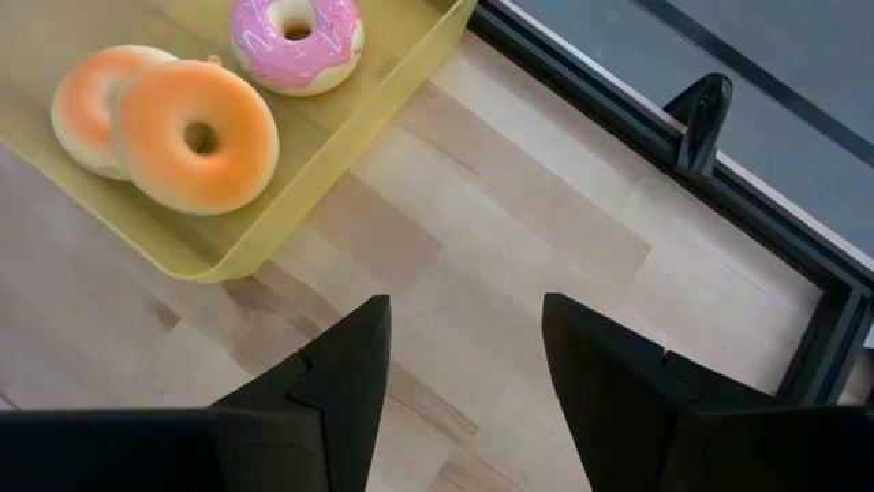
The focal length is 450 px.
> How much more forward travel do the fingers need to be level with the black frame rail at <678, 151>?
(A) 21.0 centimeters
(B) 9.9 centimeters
A
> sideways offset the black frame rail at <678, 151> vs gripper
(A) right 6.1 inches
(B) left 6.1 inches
A
